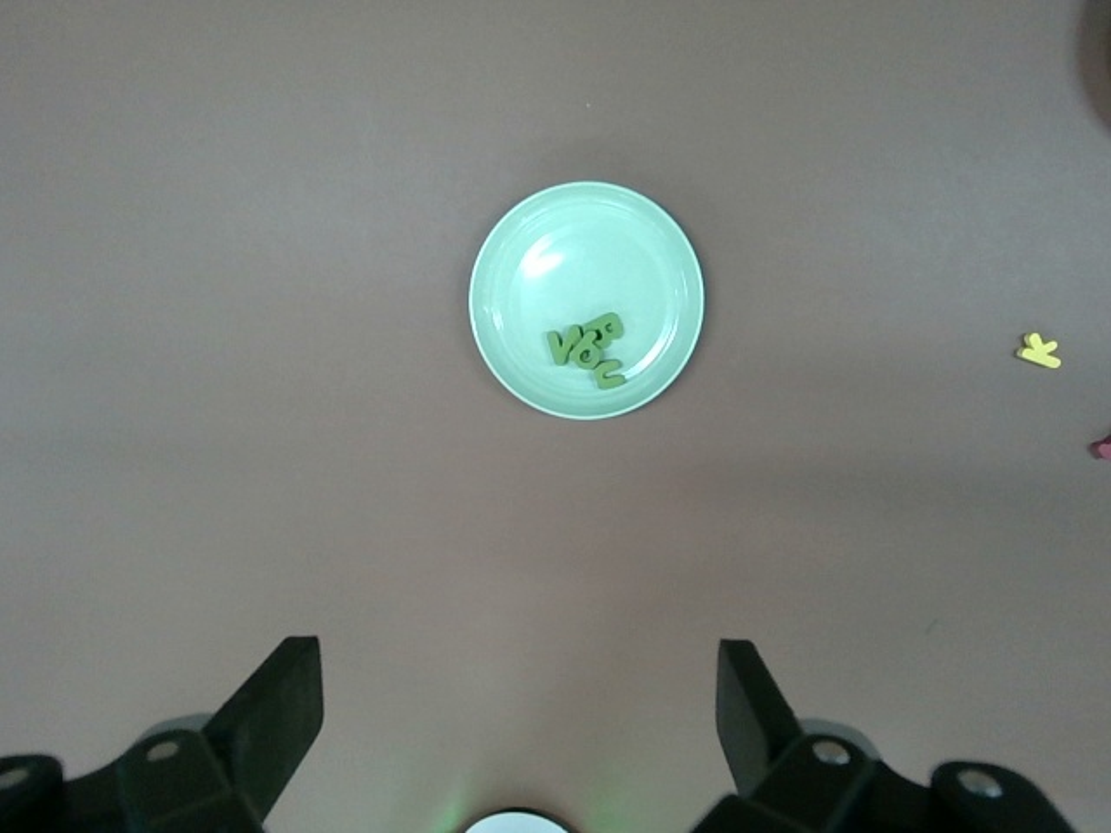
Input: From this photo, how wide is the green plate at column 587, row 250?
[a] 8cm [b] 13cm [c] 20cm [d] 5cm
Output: [c]
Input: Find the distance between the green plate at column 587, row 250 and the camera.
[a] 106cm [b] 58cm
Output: [b]
